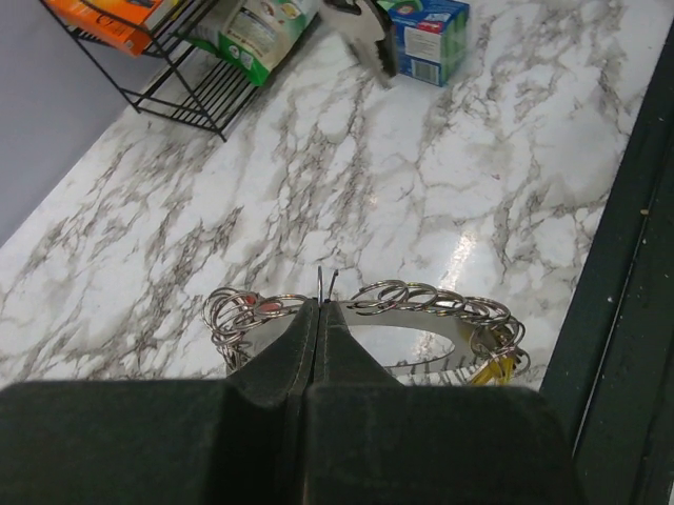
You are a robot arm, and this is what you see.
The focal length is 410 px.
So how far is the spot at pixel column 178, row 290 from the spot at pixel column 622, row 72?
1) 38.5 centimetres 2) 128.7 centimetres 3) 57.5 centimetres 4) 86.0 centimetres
3)
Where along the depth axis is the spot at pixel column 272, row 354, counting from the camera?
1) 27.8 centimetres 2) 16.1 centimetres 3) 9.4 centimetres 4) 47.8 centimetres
3)
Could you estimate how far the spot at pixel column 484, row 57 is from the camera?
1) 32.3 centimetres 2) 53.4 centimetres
2)
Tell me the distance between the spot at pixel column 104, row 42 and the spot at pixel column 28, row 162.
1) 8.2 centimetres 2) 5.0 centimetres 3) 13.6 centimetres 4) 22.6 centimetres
4)
